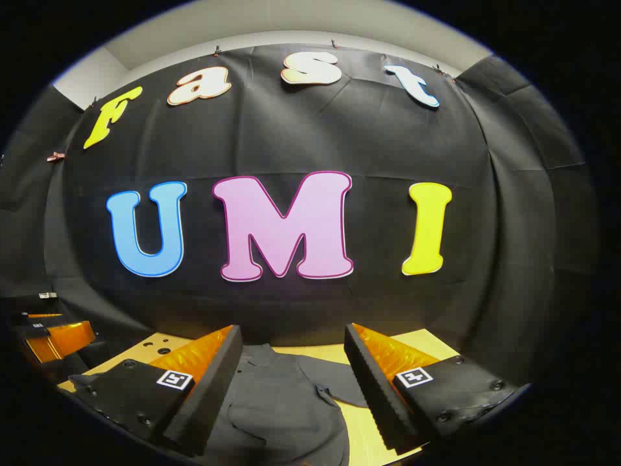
The z-distance from the camera to the table located at 425,343 is 53 cm.
The distance from the camera to the surface at 401,243 exceeds that to the surface at 266,109 by 9 cm.
Of the sleeve located at 335,382 and the surface at 330,88, nearest the camera position is the sleeve located at 335,382.
Measured in 3D, the distance from the sleeve located at 335,382 to the table located at 425,343 is 35 cm.
Going straight from the surface at 283,238 to the surface at 326,393 covers 46 cm.
Out of the surface at 326,393 and the surface at 249,317, the one further from the camera is the surface at 249,317.
